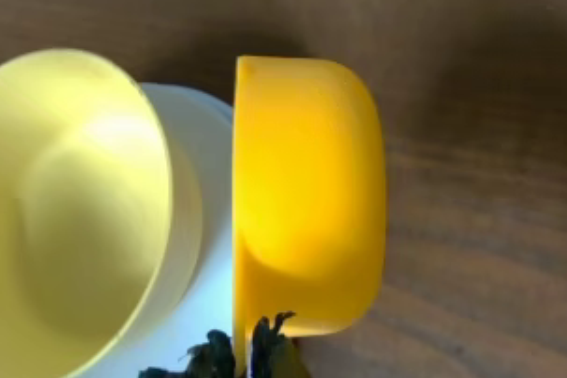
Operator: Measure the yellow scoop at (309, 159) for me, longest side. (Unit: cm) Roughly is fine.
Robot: around 6 cm
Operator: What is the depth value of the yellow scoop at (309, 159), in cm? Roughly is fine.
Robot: The depth is 12 cm.
